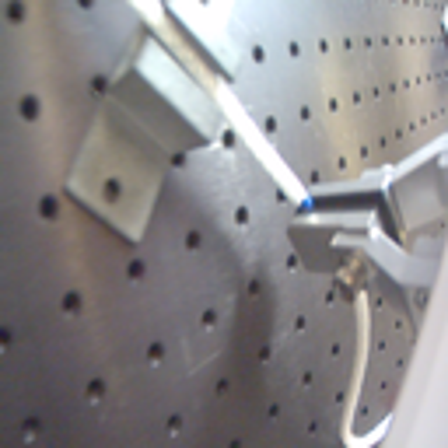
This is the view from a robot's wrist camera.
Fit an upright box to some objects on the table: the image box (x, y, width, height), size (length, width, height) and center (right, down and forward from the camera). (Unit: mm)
1. metal bracket: [66, 35, 154, 207]; [36, 30, 29]; [-27, -17, 110] mm

